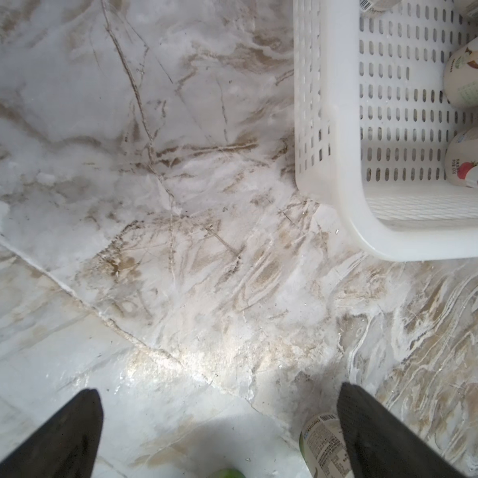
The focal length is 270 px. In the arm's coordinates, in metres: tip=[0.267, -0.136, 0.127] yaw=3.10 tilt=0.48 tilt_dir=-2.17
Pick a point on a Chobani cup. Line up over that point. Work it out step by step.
Chobani cup: pixel (322, 440)
Going straight down, the gripper lands at: (181, 307)
Gap right in the picture: about 0.112 m
Gap up in the picture: about -0.107 m
Picture right, in the arm's axes = (cos(yaw), sin(yaw)) = (cos(3.10), sin(3.10)) = (-0.999, 0.042)
Picture up, in the arm's axes = (-sin(yaw), cos(yaw)) = (-0.042, -0.999)
Move = gap right * picture right + gap up * picture up = 0.112 * (-0.999, 0.042) + (-0.107) * (-0.042, -0.999) = (-0.107, 0.112) m
Target = tip + move = (0.267, -0.136) + (-0.107, 0.112) = (0.160, -0.024) m
Length of the move = sqrt((-0.107)^2 + 0.112^2) = 0.155 m
Already lined up (within 0.02 m)? 0.155 >= 0.02, so no
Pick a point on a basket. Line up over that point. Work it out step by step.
Basket: pixel (377, 123)
Going straight down, the gripper lands at: (181, 307)
Gap right in the picture: about 0.165 m
Gap up in the picture: about 0.138 m
Picture right, in the arm's axes = (cos(yaw), sin(yaw)) = (cos(3.10), sin(3.10)) = (-0.999, 0.042)
Picture up, in the arm's axes = (-sin(yaw), cos(yaw)) = (-0.042, -0.999)
Move = gap right * picture right + gap up * picture up = 0.165 * (-0.999, 0.042) + 0.138 * (-0.042, -0.999) = (-0.171, -0.131) m
Target = tip + move = (0.267, -0.136) + (-0.171, -0.131) = (0.096, -0.267) m
Length of the move = sqrt((-0.171)^2 + (-0.131)^2) = 0.215 m
Already lined up (within 0.02 m)? 0.215 >= 0.02, so no
